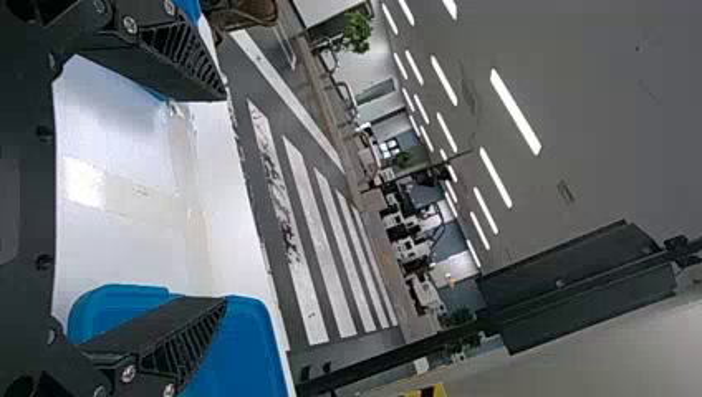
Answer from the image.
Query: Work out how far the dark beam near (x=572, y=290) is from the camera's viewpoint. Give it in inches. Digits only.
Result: 56
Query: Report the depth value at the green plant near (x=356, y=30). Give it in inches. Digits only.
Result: 272
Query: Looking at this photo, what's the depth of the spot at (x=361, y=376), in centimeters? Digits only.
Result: 155
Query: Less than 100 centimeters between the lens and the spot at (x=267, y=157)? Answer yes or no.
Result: No.
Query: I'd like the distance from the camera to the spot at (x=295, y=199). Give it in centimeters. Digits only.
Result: 356
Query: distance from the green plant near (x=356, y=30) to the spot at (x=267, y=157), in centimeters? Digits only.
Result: 472
